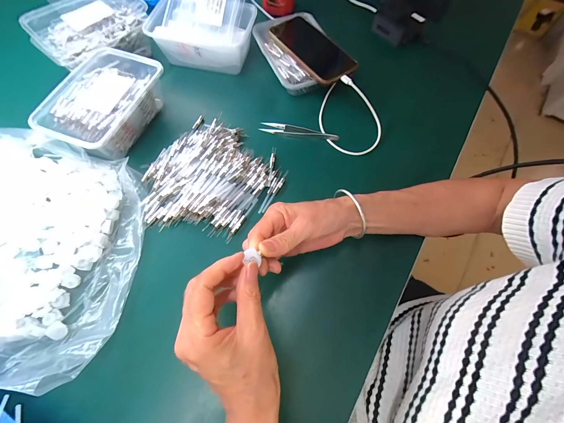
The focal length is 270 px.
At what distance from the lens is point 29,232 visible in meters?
0.36

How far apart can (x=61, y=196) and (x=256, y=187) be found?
26.7 cm

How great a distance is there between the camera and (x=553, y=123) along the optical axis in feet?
4.95

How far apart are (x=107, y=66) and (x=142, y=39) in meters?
0.10

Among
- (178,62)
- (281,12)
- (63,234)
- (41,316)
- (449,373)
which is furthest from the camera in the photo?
(281,12)

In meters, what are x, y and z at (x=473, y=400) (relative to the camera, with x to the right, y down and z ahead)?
(0.151, 0.148, 0.211)

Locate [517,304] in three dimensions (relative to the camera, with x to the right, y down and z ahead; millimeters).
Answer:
(199, 79, 228)

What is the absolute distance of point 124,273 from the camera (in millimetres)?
334

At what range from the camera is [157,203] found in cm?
37.1

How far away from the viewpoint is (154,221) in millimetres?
365

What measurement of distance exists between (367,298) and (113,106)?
435 millimetres

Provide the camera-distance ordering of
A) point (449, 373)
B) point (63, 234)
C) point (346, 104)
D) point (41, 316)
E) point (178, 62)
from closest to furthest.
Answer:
point (449, 373), point (41, 316), point (63, 234), point (346, 104), point (178, 62)

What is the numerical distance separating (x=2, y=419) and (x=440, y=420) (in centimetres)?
39.8

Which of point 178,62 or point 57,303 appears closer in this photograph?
point 57,303

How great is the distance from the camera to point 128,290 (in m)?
0.32

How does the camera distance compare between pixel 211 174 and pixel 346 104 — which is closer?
pixel 211 174

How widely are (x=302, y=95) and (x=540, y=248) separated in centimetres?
38.3

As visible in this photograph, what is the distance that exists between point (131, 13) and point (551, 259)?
670 mm

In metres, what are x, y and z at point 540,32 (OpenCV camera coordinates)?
(1.863, -1.291, 1.937)

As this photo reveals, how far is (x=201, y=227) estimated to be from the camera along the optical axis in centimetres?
36.0

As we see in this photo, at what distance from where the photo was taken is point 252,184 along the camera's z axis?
1.257 ft

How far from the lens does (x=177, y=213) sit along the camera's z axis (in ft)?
1.18

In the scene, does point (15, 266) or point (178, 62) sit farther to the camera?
point (178, 62)
